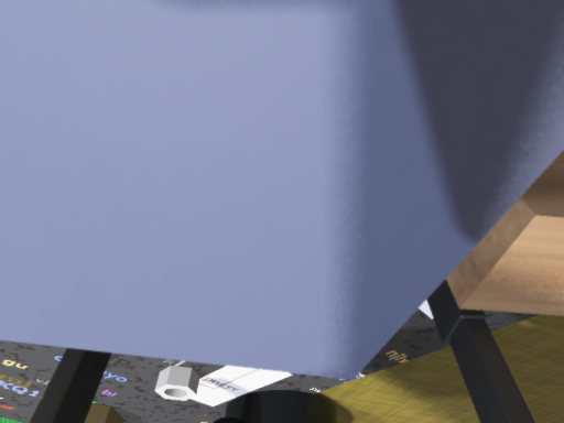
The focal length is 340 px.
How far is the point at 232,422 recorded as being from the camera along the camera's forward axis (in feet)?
0.598

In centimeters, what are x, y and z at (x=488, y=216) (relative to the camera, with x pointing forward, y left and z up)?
(3.3, -2.0, 0.0)

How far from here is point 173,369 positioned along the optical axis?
0.180 m

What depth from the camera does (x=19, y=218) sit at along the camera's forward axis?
3.4cm

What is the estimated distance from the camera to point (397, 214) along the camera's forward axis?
33mm

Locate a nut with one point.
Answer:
[179,380]

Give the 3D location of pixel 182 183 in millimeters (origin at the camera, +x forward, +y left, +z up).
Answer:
(31, 9, 3)

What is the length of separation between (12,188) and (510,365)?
231 millimetres

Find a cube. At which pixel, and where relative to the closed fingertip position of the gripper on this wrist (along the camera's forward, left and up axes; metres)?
[520, 255], offset (-0.046, -0.051, 0.005)

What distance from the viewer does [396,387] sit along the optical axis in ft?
0.670

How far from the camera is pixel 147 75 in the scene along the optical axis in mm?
24

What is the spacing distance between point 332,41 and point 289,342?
41 mm

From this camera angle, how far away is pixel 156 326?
4.7cm

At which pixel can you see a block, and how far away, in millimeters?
[260,167], 30 millimeters

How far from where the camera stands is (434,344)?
0.543 feet
